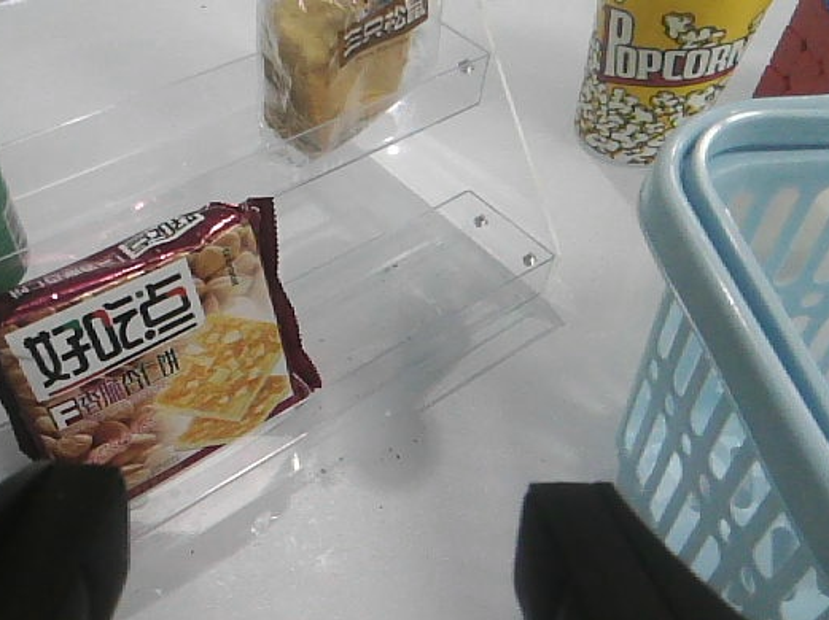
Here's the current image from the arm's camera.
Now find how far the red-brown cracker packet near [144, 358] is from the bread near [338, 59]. Approximately 16.9 centimeters
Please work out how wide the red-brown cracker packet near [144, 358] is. Approximately 13.8 centimeters
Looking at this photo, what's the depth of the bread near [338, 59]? Approximately 37.5 centimeters
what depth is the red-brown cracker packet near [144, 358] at Approximately 34.4 centimeters
